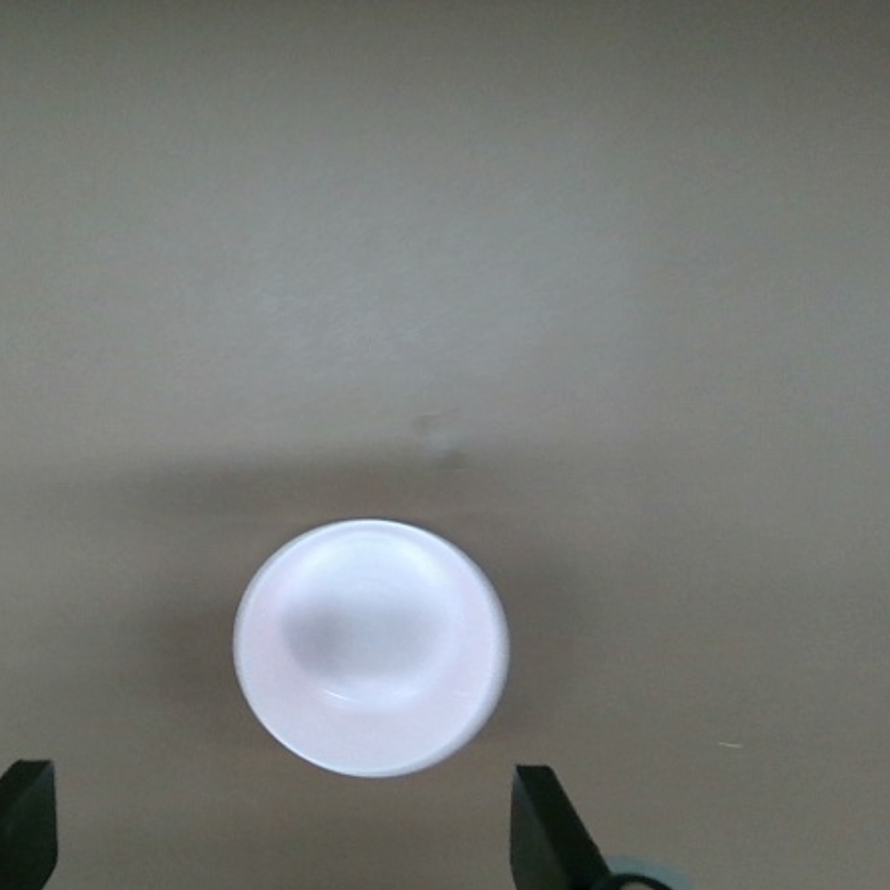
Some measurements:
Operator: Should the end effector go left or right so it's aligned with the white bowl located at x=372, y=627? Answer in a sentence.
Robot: For alignment with the white bowl located at x=372, y=627, the direction of travel is right.
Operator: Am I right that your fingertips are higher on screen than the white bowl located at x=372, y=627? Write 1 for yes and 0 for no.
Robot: 0.
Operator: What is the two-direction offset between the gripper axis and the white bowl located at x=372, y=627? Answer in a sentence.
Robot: The in-plane displacement from the gripper axis to the white bowl located at x=372, y=627 amounts to 2.8 centimeters right and 2.8 centimeters down.
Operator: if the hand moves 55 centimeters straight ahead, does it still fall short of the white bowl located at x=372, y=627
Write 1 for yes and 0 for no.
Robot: 0
